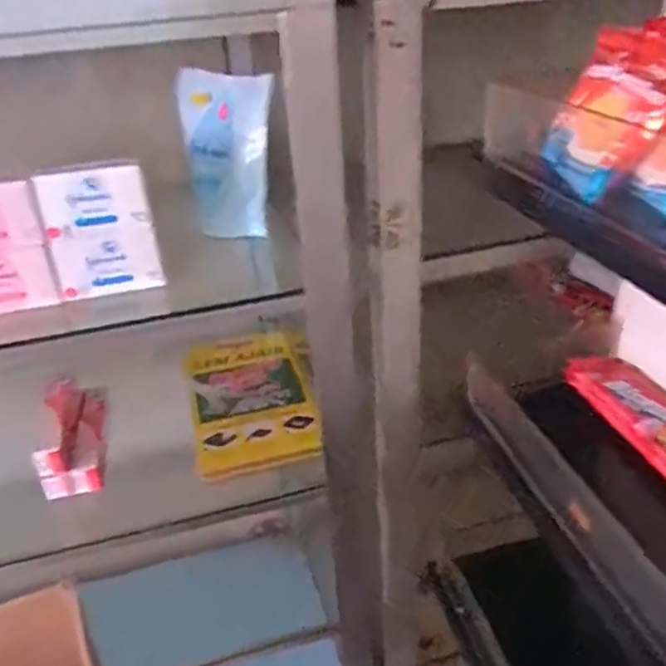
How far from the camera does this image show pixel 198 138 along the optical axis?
0.65 meters

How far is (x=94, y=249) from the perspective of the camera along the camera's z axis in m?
0.56

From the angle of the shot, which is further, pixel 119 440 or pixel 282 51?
pixel 119 440

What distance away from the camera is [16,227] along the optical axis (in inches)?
20.47

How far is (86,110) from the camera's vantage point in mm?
774

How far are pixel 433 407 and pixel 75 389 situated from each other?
0.42m

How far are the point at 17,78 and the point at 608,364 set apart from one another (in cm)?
58.4

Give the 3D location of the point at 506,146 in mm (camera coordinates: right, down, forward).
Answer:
(120, -129, 450)

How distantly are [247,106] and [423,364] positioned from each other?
1.023ft

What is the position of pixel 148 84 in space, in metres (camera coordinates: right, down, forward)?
(-0.246, -0.331, 0.865)

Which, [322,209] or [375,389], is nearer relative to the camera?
[322,209]

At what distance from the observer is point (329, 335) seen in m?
0.58

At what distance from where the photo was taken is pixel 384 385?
641mm

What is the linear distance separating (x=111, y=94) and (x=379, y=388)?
0.49 metres

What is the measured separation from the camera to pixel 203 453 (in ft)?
2.35

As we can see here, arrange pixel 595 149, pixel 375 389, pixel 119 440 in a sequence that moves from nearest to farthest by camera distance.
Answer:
pixel 595 149
pixel 375 389
pixel 119 440

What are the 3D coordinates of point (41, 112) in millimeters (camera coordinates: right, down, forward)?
(-306, -232, 683)

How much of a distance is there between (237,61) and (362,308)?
15.96 inches

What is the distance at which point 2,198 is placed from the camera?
1.646ft

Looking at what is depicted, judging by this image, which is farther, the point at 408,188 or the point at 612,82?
the point at 408,188

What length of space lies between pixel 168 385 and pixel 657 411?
0.66 meters

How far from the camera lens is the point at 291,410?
2.505ft

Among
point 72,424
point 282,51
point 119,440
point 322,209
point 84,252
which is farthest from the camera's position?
point 119,440
